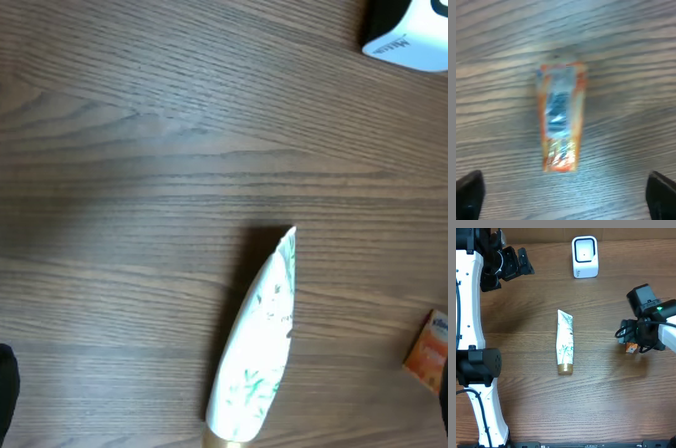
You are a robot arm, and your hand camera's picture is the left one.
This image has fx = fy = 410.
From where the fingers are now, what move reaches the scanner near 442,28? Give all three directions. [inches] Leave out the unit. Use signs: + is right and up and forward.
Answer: [6.2, 2.9, 9.7]
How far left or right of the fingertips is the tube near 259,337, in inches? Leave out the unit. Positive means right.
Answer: 1.2
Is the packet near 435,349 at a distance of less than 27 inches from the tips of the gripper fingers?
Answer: yep
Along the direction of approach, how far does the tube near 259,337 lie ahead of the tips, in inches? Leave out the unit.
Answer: 7.1
